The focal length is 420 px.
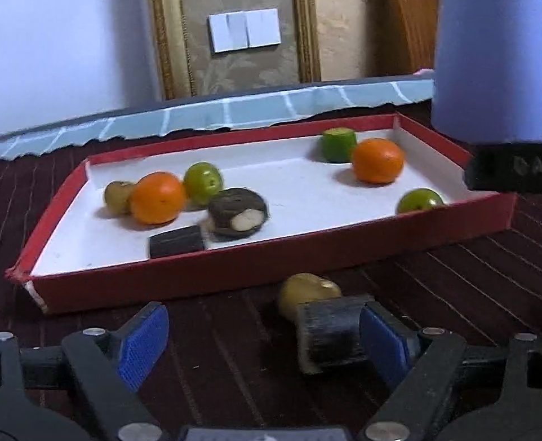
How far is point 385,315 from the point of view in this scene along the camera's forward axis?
0.402 ft

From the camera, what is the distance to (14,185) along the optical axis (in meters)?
0.419

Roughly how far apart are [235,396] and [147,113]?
0.549m

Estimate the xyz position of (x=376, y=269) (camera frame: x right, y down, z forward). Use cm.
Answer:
(6.3, 3.0, 24.9)

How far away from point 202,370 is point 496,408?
0.152 m

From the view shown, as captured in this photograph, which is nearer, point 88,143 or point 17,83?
point 88,143

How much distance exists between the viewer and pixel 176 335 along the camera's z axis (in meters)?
0.214

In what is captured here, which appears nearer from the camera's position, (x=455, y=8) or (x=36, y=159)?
(x=455, y=8)

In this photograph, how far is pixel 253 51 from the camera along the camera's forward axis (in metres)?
0.956

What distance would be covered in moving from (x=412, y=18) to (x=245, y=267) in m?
1.065

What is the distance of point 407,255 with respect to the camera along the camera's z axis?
0.257m

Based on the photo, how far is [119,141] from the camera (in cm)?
50.5

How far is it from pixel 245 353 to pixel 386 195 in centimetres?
18.4

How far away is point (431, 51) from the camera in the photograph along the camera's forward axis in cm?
107.7

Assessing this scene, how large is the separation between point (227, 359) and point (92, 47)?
2.998 ft

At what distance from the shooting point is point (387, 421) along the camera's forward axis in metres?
0.063

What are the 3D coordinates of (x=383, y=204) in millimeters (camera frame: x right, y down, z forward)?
(85, -12, 314)

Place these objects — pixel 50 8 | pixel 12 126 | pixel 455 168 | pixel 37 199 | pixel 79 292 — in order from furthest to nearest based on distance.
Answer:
pixel 12 126 > pixel 50 8 > pixel 37 199 > pixel 455 168 > pixel 79 292

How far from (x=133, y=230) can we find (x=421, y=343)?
256 mm

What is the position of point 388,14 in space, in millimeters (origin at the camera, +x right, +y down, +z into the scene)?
(333, -576, 1055)

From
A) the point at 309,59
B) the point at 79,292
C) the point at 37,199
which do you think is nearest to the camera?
the point at 79,292

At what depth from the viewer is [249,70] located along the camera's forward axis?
97.1cm

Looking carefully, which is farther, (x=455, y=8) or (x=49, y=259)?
(x=455, y=8)
